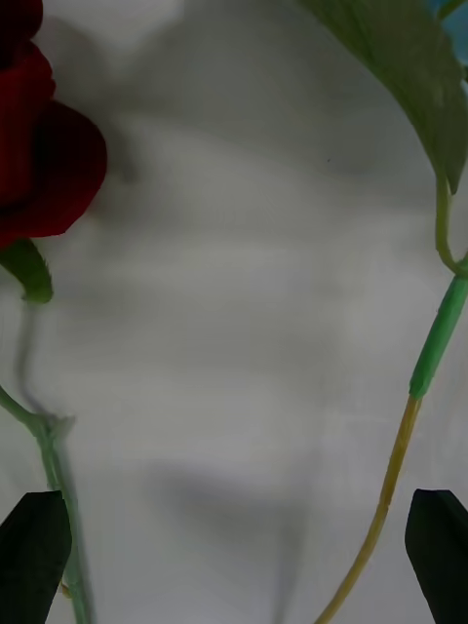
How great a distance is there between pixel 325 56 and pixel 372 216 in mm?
46

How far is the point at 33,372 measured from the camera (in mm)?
142

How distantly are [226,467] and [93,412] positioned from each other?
0.175 ft

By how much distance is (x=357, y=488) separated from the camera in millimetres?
135

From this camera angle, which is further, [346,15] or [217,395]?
[217,395]

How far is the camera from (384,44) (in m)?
0.10

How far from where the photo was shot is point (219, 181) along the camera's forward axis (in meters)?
0.12

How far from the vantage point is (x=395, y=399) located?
125mm

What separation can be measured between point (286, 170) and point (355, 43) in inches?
1.46

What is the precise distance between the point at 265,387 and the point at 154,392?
40 mm

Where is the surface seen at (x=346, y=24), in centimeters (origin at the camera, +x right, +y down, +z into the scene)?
(3.2, -7.8, 10.2)

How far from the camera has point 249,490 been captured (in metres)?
0.14

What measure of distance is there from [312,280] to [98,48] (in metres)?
0.10

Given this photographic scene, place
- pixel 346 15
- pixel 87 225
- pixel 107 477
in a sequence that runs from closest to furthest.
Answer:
pixel 346 15 < pixel 87 225 < pixel 107 477

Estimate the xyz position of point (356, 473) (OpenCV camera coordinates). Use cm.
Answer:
(4.5, 5.6, 13.3)

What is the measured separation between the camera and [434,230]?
112mm

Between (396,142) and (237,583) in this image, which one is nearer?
(396,142)

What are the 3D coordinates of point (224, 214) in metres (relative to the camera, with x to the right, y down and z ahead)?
(-0.001, -0.031, 0.119)

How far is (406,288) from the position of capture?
117mm

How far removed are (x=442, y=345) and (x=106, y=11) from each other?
0.14 m

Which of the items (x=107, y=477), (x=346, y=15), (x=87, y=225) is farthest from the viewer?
(x=107, y=477)

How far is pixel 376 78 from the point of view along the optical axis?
0.10 metres

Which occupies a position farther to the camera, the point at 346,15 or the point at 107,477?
the point at 107,477
